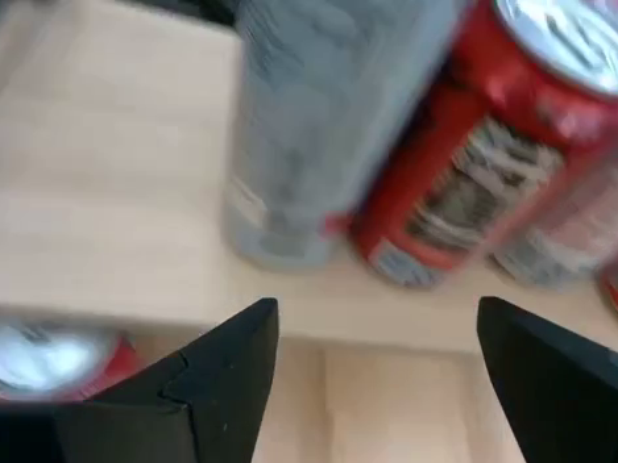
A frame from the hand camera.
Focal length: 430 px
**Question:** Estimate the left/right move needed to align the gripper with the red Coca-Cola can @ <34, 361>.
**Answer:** Lining my fingers up with the red Coca-Cola can @ <34, 361> takes a sideways move of 132mm left.

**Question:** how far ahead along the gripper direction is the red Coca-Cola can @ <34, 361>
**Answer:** Ignoring sideways offset, the red Coca-Cola can @ <34, 361> is ahead of the fingertips along the gripper's pointing direction by 43mm.

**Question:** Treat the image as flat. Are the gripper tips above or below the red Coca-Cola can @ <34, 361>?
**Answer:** In the image, the gripper tips are above the red Coca-Cola can @ <34, 361>.

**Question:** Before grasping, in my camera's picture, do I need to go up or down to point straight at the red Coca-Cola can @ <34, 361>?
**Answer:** Per the wrist feed, pointing the jaws at the red Coca-Cola can @ <34, 361> needs a move down.

